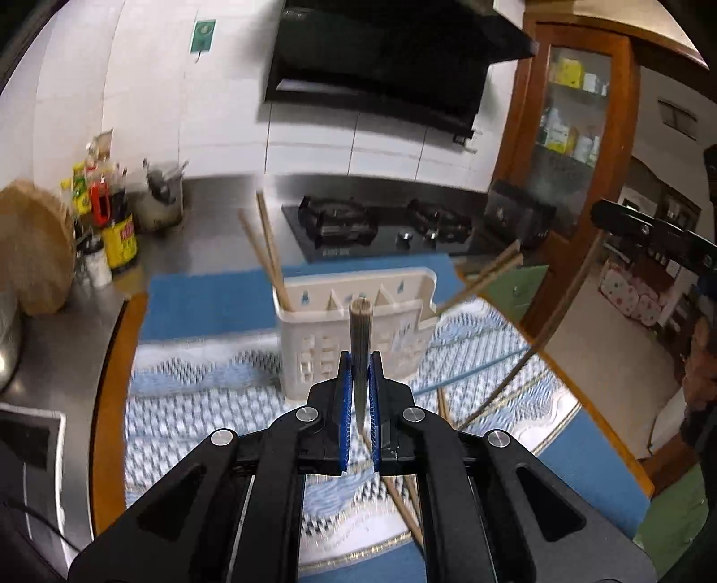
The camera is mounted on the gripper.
farther from lens, the wooden chopstick at column 360, row 332 or point column 187, row 148 - Point column 187, row 148
camera depth of point column 285, row 120 - 0.809m
estimated depth of the white utensil holder at column 309, row 354 - 0.267m
point column 460, row 401 distance to camera - 0.352m
depth gap point column 529, row 110 vs point column 217, row 176 - 0.204m
point column 316, row 250 observed depth - 0.706m
